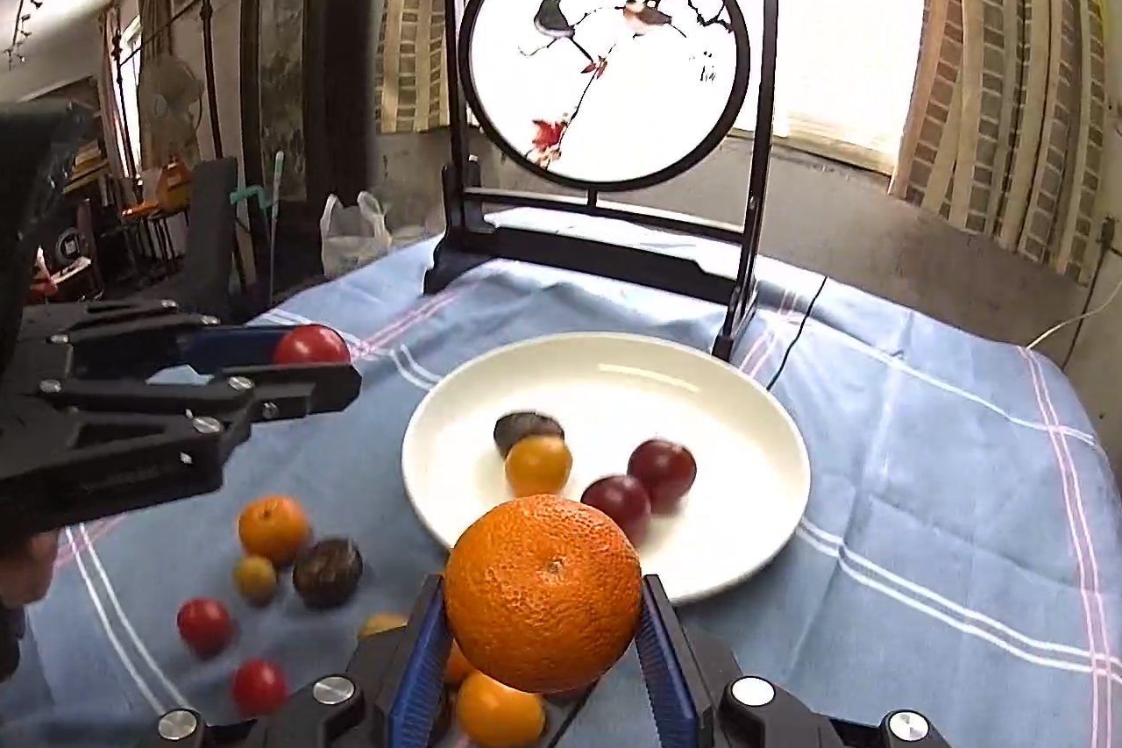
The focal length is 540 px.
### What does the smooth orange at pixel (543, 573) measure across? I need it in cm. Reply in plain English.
Best guess: 4.1 centimeters.

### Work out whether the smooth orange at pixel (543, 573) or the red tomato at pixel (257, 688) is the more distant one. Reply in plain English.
The more distant is the red tomato.

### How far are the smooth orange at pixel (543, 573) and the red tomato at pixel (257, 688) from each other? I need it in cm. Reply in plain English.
Roughly 18.6 centimeters in a straight line.

